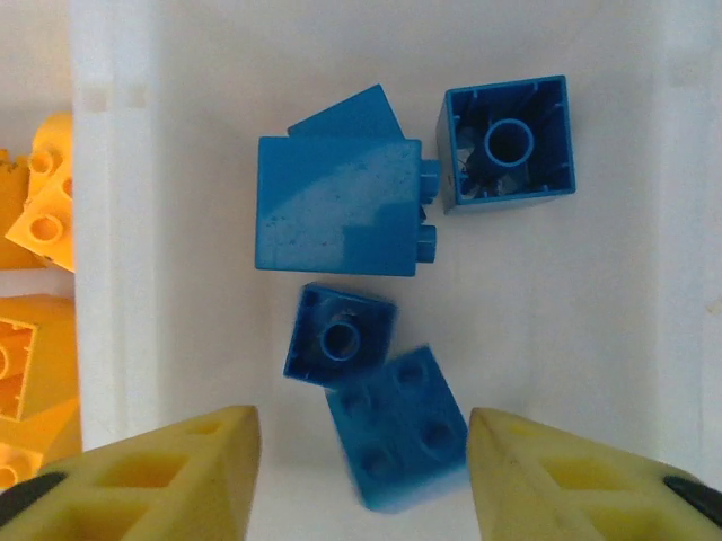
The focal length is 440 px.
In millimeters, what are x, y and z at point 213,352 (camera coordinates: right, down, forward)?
(-39, 22, 119)

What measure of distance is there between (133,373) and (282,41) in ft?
0.310

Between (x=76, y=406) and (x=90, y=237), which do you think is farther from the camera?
(x=76, y=406)

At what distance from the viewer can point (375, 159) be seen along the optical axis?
0.330 ft

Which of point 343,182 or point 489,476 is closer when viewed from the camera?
point 489,476

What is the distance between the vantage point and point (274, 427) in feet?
0.564

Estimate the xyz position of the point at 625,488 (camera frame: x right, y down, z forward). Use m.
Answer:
(0.039, 0.032, 0.064)

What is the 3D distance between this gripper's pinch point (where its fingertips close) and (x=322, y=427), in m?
0.082

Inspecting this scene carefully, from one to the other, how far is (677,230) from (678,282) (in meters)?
0.010

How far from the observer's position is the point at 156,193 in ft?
0.308

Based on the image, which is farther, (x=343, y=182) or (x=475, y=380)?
(x=475, y=380)

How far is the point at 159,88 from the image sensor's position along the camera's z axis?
95mm

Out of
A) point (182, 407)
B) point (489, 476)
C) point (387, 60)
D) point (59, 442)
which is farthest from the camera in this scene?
point (59, 442)

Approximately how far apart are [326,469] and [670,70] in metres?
0.163

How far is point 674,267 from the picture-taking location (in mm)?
85

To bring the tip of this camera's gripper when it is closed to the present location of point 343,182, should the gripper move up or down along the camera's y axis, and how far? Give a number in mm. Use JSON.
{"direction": "up", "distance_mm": 54}

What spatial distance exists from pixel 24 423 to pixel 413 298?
0.147 metres

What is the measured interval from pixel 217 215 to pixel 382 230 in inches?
1.95

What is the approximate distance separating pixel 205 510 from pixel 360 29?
0.372 ft

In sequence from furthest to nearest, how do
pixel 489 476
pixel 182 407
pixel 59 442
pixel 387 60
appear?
1. pixel 59 442
2. pixel 387 60
3. pixel 182 407
4. pixel 489 476

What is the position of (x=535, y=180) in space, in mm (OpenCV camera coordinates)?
(52, -27, 130)

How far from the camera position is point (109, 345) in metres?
0.095

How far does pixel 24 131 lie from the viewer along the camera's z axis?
0.572 ft

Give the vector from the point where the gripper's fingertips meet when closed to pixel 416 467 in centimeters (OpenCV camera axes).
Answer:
(1.5, 2.3, 3.3)

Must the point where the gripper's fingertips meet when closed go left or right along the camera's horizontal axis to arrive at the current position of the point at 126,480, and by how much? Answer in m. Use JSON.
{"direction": "left", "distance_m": 0.038}

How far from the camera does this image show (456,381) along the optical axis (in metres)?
0.162

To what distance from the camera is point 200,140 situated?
0.368 ft
